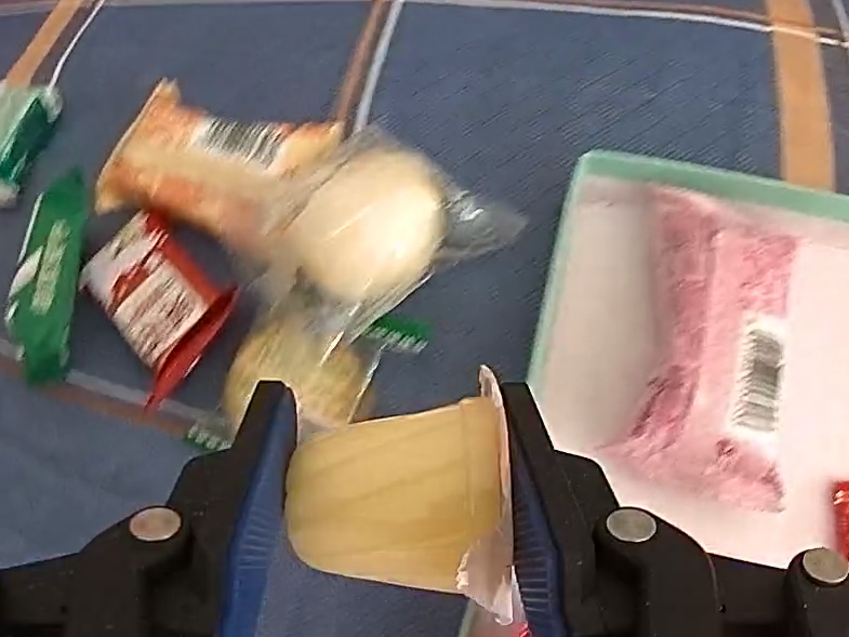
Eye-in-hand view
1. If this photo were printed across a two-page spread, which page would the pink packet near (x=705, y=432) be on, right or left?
right
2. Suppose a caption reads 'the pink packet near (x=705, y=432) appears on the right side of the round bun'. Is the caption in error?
no
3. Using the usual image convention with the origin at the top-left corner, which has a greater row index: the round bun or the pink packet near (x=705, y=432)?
the pink packet
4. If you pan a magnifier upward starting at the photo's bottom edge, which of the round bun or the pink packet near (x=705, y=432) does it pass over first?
the pink packet
